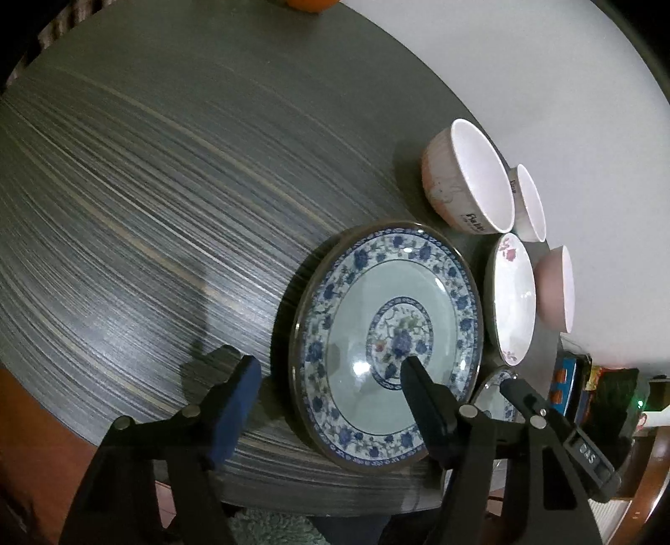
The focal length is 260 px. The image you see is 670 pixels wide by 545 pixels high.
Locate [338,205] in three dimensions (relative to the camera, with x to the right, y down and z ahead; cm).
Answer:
(0.6, -6.5, 19.6)

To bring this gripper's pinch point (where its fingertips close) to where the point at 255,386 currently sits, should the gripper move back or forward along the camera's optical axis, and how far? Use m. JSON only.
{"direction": "back", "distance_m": 0.026}

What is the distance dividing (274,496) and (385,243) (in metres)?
0.217

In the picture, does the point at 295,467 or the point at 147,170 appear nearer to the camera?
the point at 147,170

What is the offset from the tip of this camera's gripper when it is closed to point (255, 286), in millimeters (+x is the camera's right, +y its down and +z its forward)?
(-47, -37, 30)

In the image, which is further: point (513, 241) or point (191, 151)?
point (513, 241)

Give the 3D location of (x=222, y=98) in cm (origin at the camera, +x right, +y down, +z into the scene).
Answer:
(-8.6, -15.2, 15.4)

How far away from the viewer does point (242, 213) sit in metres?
0.160

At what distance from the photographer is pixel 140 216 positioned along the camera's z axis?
0.127m

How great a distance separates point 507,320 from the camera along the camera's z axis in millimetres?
314

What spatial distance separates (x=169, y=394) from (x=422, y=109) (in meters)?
0.403

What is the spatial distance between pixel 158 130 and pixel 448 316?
0.301 meters

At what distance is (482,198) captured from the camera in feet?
0.845

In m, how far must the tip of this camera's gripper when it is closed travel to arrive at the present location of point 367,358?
0.072

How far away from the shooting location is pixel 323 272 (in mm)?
167

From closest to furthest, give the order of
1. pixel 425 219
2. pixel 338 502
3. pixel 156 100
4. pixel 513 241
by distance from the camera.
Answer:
pixel 156 100, pixel 338 502, pixel 425 219, pixel 513 241

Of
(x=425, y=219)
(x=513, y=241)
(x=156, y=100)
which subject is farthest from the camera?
(x=513, y=241)

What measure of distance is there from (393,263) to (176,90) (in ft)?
0.765

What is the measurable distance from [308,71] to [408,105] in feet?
0.455

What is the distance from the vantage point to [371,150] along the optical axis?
0.718ft

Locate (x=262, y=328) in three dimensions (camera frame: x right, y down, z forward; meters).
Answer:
(-0.043, 0.025, 0.161)

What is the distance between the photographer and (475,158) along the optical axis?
0.762 feet

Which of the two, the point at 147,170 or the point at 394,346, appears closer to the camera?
the point at 147,170

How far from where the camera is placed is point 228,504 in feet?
0.434

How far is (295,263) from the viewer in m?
0.176

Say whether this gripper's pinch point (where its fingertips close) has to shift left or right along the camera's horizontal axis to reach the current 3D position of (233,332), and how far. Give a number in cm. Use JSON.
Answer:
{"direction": "left", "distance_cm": 5.9}

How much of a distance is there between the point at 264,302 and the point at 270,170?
95 millimetres
